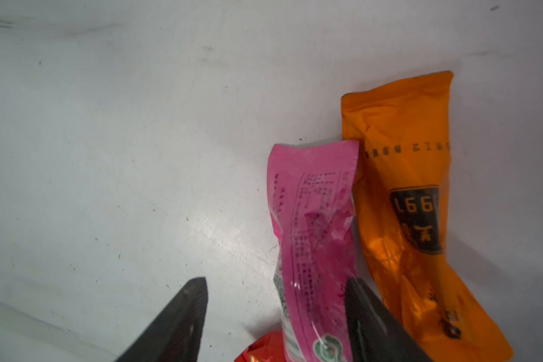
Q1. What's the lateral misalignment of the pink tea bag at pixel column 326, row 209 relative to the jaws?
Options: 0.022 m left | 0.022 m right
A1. 0.022 m right

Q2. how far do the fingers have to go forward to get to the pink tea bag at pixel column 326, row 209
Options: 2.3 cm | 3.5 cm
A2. 2.3 cm

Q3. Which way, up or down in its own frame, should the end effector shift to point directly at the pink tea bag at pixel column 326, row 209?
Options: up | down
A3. up

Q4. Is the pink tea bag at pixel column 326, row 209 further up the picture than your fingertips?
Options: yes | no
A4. yes

